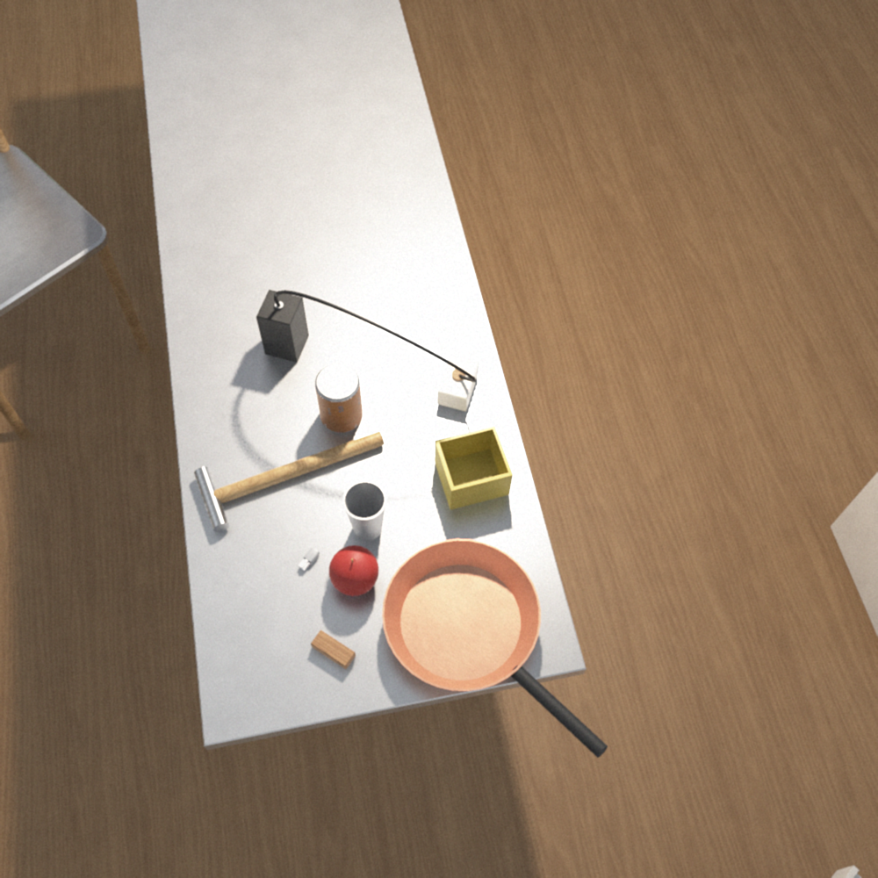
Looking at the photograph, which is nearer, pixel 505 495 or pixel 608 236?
pixel 505 495

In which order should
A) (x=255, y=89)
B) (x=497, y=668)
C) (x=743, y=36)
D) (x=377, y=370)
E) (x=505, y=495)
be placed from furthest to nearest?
(x=743, y=36) > (x=255, y=89) > (x=377, y=370) > (x=505, y=495) > (x=497, y=668)

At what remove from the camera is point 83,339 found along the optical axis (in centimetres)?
271.6

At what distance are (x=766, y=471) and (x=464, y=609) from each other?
1283mm

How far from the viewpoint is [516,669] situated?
1473 millimetres

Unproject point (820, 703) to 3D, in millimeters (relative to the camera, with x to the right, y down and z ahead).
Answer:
(862, 598, 2266)

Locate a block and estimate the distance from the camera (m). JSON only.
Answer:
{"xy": [333, 649], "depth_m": 1.511}

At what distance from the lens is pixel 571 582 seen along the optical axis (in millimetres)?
2398

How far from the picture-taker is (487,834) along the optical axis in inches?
83.49

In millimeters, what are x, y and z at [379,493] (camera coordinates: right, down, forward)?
(-92, 85, 1562)

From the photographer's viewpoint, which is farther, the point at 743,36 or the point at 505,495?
the point at 743,36

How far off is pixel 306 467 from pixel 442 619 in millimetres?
338

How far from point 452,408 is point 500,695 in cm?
82.8

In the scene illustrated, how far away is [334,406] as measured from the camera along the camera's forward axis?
163.5cm

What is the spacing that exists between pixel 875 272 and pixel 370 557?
6.594 feet

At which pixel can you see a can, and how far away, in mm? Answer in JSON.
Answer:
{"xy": [339, 398], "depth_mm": 1619}

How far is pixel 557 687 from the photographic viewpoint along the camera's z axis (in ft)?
7.465

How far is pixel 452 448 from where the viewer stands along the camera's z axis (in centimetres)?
165.7

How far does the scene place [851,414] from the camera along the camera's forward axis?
2638 mm
